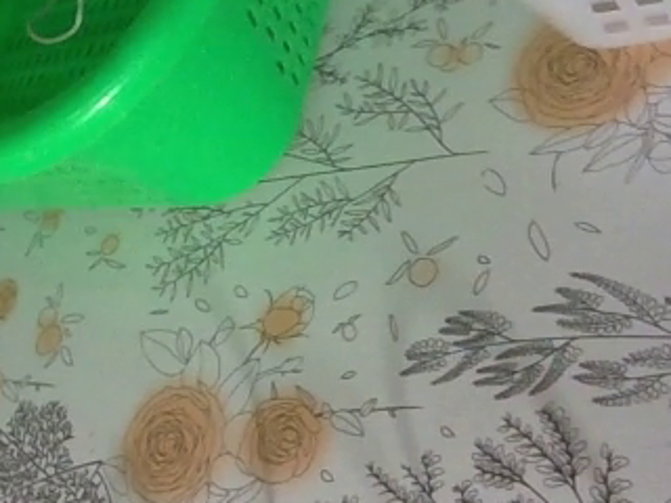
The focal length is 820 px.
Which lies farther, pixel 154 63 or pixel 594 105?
pixel 594 105

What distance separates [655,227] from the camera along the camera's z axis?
0.214 meters

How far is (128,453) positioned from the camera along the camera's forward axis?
268 mm

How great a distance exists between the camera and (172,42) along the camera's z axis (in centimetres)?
19.0

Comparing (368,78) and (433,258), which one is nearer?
(433,258)

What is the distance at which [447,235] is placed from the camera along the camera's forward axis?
0.798 ft

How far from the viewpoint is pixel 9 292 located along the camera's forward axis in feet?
1.085

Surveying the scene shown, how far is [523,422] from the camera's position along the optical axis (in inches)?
8.25

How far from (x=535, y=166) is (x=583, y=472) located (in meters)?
0.089

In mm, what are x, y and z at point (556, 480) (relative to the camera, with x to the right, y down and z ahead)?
(55, 57, 200)

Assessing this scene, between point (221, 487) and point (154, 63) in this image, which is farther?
point (221, 487)

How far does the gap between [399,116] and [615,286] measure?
0.309ft

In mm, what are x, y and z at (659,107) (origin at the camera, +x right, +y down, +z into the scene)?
(90, -40, 227)

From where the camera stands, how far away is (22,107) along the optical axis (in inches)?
14.50

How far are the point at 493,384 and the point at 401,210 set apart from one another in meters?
0.065

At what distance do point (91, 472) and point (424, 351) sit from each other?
0.124m

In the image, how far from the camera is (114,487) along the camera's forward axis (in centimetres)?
26.5

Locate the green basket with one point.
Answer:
[168,99]
